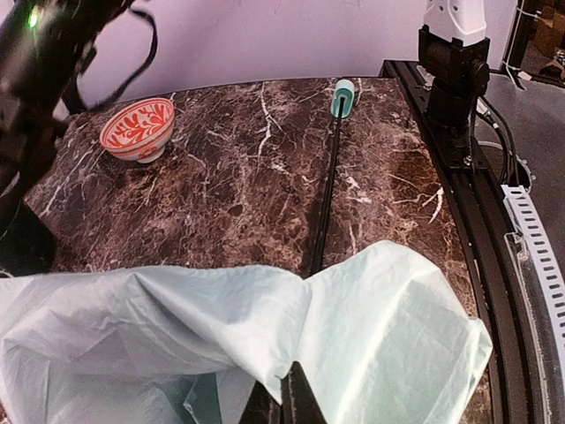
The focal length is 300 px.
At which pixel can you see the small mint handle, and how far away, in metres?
(342,95), 0.392 metres

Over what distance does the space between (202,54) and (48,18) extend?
500mm

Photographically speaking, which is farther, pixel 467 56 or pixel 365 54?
pixel 365 54

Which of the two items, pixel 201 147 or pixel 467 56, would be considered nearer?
pixel 467 56

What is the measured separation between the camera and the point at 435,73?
1.003ft

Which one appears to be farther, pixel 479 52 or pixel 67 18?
pixel 479 52

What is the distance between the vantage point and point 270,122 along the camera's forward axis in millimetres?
425

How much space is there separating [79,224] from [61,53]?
303mm

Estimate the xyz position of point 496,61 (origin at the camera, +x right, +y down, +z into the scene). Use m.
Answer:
(0.476, -0.326, 0.472)

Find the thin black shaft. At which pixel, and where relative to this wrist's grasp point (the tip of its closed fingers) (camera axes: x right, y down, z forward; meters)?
[327, 185], offset (0.056, -0.085, 0.246)

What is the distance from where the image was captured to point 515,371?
7.30 inches

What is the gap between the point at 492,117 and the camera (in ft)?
1.187

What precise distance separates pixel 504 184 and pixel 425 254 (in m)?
0.171

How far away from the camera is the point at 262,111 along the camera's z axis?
445mm

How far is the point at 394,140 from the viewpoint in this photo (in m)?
0.375

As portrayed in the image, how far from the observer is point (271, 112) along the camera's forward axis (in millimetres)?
440

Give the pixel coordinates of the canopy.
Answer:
(388, 336)

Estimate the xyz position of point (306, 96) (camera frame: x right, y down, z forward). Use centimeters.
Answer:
(5.1, -18.6, 46.0)

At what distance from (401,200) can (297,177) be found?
123 millimetres

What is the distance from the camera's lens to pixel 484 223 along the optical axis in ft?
0.927
